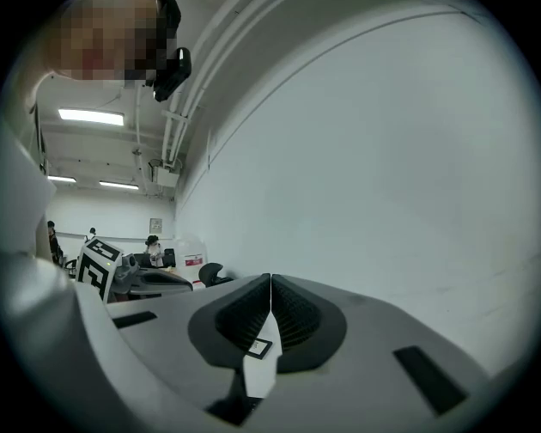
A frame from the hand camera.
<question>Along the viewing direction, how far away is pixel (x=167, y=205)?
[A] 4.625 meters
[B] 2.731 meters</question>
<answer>[A] 4.625 meters</answer>
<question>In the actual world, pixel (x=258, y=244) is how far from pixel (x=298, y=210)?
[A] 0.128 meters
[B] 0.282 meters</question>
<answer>[B] 0.282 meters</answer>
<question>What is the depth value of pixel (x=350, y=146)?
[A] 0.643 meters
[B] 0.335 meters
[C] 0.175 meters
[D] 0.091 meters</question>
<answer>[B] 0.335 meters</answer>
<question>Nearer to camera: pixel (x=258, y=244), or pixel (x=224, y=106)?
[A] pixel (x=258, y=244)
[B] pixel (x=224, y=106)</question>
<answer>[A] pixel (x=258, y=244)</answer>
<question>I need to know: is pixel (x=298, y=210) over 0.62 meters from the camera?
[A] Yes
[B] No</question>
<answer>[B] No</answer>
